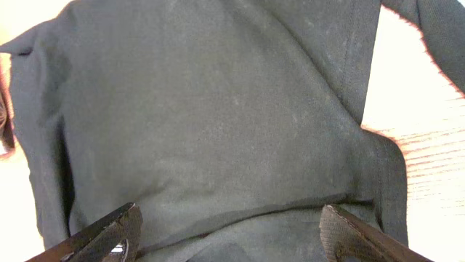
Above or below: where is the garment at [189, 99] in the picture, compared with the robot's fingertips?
above

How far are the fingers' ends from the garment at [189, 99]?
18.7cm

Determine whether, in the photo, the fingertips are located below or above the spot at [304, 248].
above

